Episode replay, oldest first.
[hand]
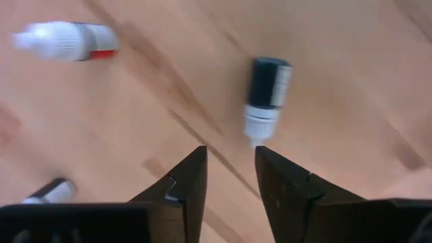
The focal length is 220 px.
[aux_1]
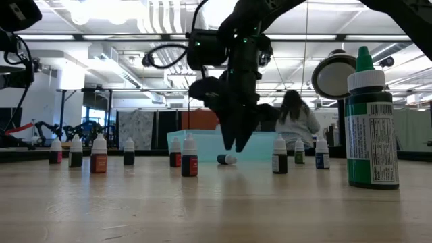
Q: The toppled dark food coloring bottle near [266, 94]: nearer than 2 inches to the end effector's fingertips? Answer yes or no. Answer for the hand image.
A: yes
